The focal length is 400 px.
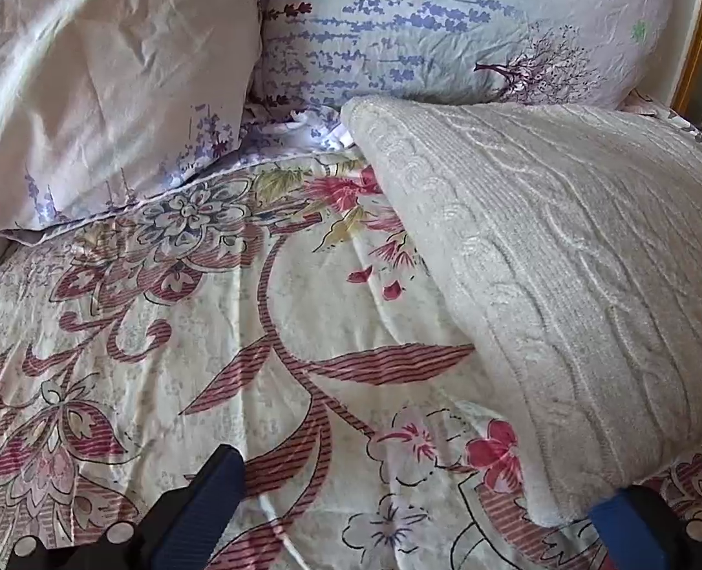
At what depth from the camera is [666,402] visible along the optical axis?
7.6 centimetres

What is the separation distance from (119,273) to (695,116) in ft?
5.70

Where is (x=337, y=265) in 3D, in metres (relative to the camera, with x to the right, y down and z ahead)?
(-0.006, -0.008, 0.168)

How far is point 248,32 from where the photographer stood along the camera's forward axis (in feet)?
0.65

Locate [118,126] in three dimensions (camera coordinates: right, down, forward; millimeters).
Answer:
(-126, -87, 174)

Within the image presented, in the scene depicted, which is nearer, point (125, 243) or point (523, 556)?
point (523, 556)

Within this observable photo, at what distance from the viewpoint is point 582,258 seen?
0.10m

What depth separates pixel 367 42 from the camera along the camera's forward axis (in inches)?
8.96

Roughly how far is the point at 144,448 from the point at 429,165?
143mm

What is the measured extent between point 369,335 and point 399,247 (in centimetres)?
5.0

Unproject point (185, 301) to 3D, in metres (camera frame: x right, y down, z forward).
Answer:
(-0.071, 0.005, 0.160)

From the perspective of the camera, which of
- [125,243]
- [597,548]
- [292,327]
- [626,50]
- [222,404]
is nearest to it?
[597,548]

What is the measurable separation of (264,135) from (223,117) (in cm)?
4.0

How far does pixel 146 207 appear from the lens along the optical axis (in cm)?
21.3

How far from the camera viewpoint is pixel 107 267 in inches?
7.28

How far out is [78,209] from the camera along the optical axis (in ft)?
0.64

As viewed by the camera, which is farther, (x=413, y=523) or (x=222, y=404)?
(x=222, y=404)

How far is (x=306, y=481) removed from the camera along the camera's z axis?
0.10 m

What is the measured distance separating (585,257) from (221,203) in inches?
7.20

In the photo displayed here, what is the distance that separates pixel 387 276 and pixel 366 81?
16.0cm

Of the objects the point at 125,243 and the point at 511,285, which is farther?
the point at 125,243

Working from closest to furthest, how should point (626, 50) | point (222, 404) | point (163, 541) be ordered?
1. point (163, 541)
2. point (222, 404)
3. point (626, 50)

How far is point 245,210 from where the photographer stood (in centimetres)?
20.4
